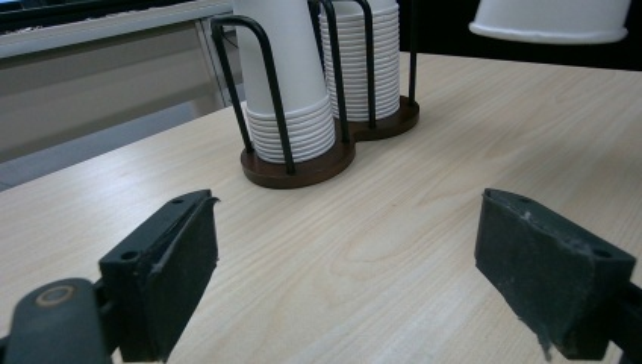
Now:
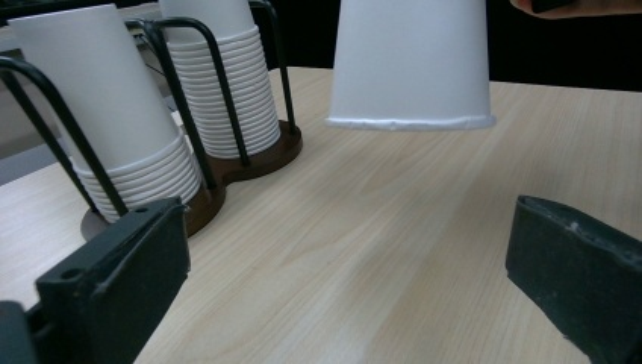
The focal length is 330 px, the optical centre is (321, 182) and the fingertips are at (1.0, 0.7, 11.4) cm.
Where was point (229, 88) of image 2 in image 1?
[373, 56]
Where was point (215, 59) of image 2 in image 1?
[367, 29]
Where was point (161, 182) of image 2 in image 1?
[312, 130]
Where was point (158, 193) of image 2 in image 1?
[306, 139]
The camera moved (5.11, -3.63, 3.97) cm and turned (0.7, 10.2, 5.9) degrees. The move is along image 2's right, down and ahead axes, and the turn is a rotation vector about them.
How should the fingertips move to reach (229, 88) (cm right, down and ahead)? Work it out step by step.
Match in image 1: (373, 56)
Lens distortion: small
With the camera's turn undone = (373, 56) rotated by (-0.7, -10.2, -5.9) degrees = (301, 60)
Shift in x = 301 - 229 = 72 px
Pixels from centre = 301 - 321 = -20 px
Depth = (focal length * move right - pixels from centre * move ahead) / shift = (330 * 5.11 - (-20) * 3.97) / 72 = (1686.3 - (-79.4)) / 72 = 1765.7 / 72 = 24.5 cm
Right of the camera = (x - centre x) * depth / focal length = (229 - 321) * 24.5 / 330 = -6.8 cm
Down from the camera = (y - centre y) * depth / focal length = (88 - 182) * 24.5 / 330 = -7.0 cm
Offset = (right, down, depth) - fingertips = (-6.8, -7.0, 24.5) - (1.0, 0.7, 11.4) = (-7.8, -7.7, 13.1) cm
Would the fingertips close on that exact spot? no
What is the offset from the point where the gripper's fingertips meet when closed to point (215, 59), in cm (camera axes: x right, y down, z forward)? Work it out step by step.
Match in image 1: (367, 29)
Lens distortion: small
With the camera's turn undone = (367, 29) rotated by (-0.7, -10.2, -5.9) degrees = (292, 34)
Shift in x = 292 - 215 = 77 px
Pixels from centre = 292 - 321 = -29 px
Depth = (focal length * move right - pixels from centre * move ahead) / shift = (330 * 5.11 - (-29) * 3.97) / 77 = (1686.3 - (-115.13)) / 77 = 1801.43 / 77 = 23.4 cm
Right of the camera = (x - centre x) * depth / focal length = (215 - 321) * 23.4 / 330 = -7.5 cm
Down from the camera = (y - centre y) * depth / focal length = (59 - 182) * 23.4 / 330 = -8.7 cm
Offset = (right, down, depth) - fingertips = (-7.5, -8.7, 23.4) - (1.0, 0.7, 11.4) = (-8.5, -9.4, 12.0) cm
Would the fingertips close on that exact spot? no
